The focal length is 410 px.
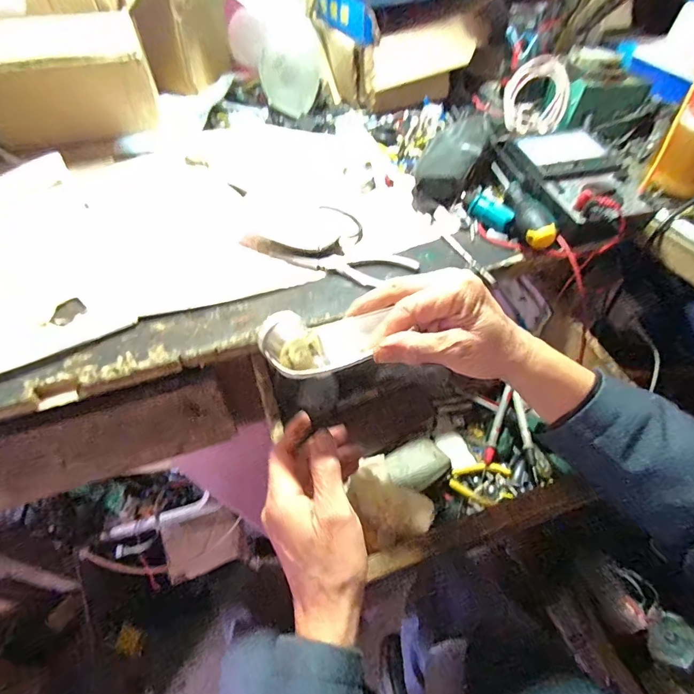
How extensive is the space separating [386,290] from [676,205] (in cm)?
43.6

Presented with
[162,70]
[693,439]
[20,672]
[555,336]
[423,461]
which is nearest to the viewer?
[693,439]

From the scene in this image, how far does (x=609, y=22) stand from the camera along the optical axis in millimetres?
660

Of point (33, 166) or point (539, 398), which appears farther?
point (33, 166)

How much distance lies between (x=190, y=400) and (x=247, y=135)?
38.8 cm

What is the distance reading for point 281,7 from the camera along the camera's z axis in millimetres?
681

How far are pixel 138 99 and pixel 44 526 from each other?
0.741 m

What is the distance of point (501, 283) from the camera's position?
22.45 inches

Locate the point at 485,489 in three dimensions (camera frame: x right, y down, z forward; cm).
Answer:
(16.3, 16.8, 48.1)

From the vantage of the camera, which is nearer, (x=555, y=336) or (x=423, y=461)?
(x=423, y=461)

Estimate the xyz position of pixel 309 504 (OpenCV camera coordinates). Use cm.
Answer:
(-2.7, 11.7, 30.1)

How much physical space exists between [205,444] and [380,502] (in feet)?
0.781

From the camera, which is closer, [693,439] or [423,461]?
[693,439]

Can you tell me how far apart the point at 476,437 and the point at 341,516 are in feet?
0.982

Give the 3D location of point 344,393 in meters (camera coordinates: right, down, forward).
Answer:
(-0.004, 0.058, 0.505)

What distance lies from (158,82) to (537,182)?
59.3 centimetres

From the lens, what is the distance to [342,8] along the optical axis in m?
0.578

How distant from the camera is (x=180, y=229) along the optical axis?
0.474 meters

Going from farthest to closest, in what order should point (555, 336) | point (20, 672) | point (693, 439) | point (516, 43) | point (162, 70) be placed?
1. point (20, 672)
2. point (162, 70)
3. point (516, 43)
4. point (555, 336)
5. point (693, 439)

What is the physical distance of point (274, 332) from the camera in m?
0.312

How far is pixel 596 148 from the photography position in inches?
19.60

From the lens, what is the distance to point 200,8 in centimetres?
55.9

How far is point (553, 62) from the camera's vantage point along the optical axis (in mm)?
575
